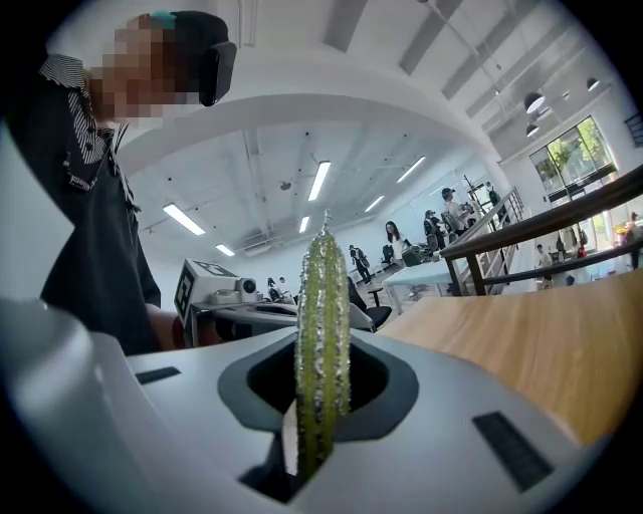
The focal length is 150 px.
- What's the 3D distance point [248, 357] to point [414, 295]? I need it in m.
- 3.25 m
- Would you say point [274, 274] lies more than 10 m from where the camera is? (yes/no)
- no
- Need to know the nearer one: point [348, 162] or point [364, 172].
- point [348, 162]
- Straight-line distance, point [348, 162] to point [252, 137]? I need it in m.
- 2.58 m
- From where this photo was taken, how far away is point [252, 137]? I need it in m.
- 1.77 m
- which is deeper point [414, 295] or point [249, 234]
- point [249, 234]
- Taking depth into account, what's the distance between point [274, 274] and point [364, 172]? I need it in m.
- 4.56 m
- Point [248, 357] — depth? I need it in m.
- 0.06 m
